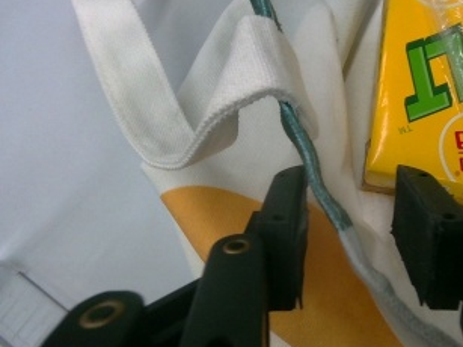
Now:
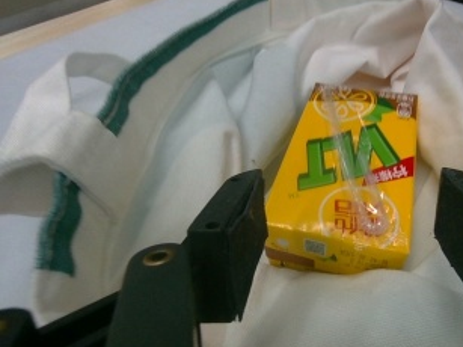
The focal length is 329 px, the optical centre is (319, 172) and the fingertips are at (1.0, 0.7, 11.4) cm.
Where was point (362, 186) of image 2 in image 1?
out of view
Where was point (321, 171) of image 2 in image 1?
[431, 90]
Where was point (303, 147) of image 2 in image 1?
[403, 55]
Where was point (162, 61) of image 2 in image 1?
out of view
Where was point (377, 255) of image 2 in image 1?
out of view
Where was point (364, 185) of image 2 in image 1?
out of view
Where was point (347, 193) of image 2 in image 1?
out of view
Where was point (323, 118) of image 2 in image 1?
[420, 4]
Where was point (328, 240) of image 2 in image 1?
[453, 185]
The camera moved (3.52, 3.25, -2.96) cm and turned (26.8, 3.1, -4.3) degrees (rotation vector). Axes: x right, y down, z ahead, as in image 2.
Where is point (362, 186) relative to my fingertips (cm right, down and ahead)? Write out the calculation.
In image 1: out of view, so can't triangulate
Estimated depth: about 15.1 cm
Right of the camera = (x - centre x) * depth / focal length = (362 - 319) * 15.1 / 329 = 2.0 cm
Down from the camera = (y - centre y) * depth / focal length = (186 - 172) * 15.1 / 329 = 0.6 cm
From the fingertips = (right, down, depth) - fingertips = (2.0, 0.6, 15.1) - (1.0, 0.7, 11.4) = (1.0, -0.1, 3.7) cm
Between the fingers? no
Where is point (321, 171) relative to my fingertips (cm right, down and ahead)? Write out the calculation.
In image 1: (431, 90)
Lens distortion: small
Without the rotation = (431, 90) rotated by (-26.8, -3.1, 4.3) degrees = (411, 255)
Parallax in x = 411 - 321 = 90 px
Pixels from centre = 411 - 319 = 92 px
Depth = (focal length * move right - pixels from centre * move ahead) / parallax = (329 * 3.52 - 92 * (-2.96)) / 90 = (1158.08 - (-272.32)) / 90 = 1430.4 / 90 = 15.9 cm
Right of the camera = (x - centre x) * depth / focal length = (321 - 319) * 15.9 / 329 = 0.1 cm
Down from the camera = (y - centre y) * depth / focal length = (171 - 172) * 15.9 / 329 = 0.0 cm
From the fingertips = (right, down, depth) - fingertips = (0.1, 0.0, 15.9) - (1.0, 0.7, 11.4) = (-0.9, -0.7, 4.5) cm
Between the fingers? no
